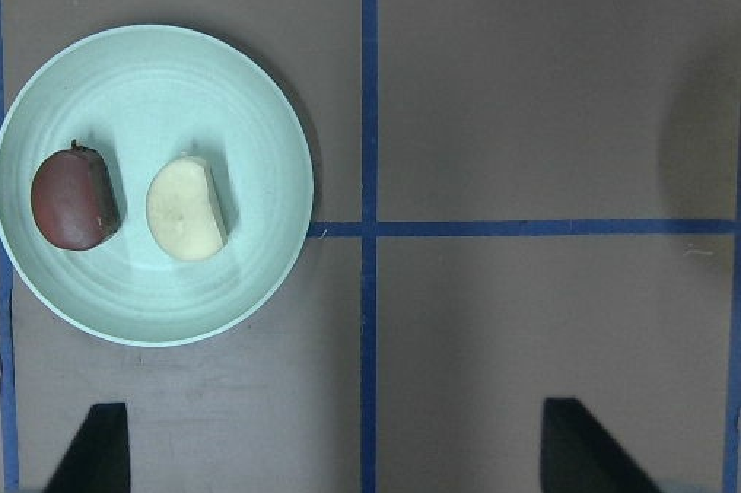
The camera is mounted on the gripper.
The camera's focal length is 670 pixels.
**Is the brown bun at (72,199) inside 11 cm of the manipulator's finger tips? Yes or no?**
No

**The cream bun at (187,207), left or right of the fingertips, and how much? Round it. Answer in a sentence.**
It comes to 7 cm left.

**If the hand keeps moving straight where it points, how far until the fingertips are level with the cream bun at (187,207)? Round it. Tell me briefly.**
24 cm more.

